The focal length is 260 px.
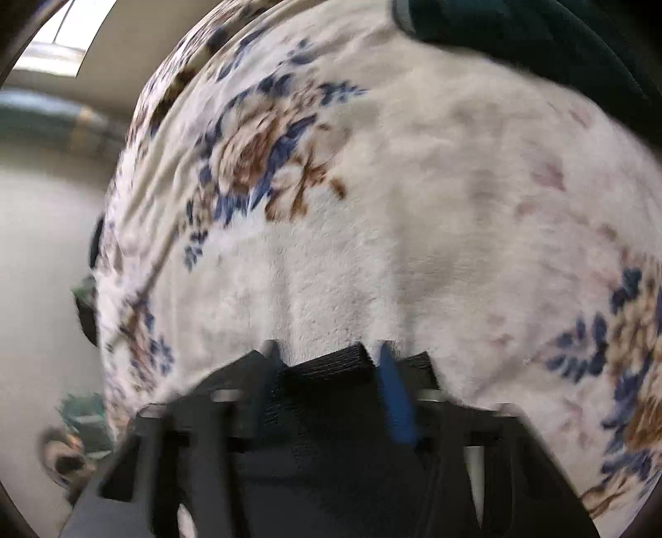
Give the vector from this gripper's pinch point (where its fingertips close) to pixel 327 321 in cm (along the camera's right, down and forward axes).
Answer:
(-0.1, -1.1, 2.7)

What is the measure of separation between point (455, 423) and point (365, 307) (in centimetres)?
8.8

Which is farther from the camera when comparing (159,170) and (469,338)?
(159,170)

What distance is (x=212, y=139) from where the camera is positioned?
221mm

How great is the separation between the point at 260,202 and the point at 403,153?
11.2 cm

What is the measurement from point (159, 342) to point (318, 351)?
0.234 meters

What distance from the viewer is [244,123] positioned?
199 millimetres

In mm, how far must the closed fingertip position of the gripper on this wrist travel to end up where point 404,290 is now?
51

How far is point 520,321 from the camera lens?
10.0 cm

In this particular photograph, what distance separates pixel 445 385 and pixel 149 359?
1.167 feet

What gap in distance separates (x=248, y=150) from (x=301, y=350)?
17.0 centimetres

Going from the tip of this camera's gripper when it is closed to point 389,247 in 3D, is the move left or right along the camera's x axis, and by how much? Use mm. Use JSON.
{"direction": "right", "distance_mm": 32}

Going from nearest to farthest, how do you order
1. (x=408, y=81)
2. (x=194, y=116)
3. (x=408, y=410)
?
(x=408, y=410), (x=408, y=81), (x=194, y=116)

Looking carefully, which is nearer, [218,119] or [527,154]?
[527,154]

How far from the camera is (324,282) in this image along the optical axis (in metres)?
0.158

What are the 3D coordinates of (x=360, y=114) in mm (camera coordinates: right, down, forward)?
(22, -112, 144)

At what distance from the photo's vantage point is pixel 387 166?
13.7 centimetres

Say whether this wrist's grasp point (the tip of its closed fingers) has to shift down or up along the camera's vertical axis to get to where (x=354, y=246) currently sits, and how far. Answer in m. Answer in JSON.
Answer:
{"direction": "up", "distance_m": 0.057}

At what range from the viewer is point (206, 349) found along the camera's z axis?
0.717 feet

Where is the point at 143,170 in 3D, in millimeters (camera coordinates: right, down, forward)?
(-299, -178, 305)

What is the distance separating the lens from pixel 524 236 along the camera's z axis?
3.94 inches

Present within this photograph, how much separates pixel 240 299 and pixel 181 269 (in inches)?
4.01

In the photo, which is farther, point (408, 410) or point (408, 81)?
point (408, 81)

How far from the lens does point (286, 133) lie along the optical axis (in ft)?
0.567

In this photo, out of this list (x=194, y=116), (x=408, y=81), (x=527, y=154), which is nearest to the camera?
(x=527, y=154)

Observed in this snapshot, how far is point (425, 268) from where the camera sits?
0.127m

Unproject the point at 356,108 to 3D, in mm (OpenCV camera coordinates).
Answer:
(19, -118, 145)
